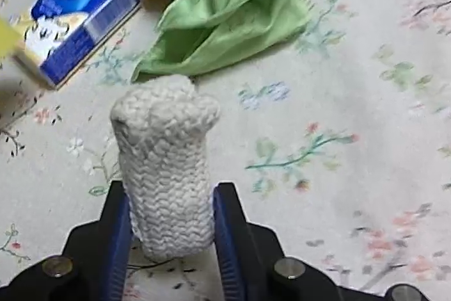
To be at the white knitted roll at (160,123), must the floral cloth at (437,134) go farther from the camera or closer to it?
Closer

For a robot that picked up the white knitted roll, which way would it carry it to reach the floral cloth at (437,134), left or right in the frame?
Right

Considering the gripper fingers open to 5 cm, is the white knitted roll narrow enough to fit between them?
Yes

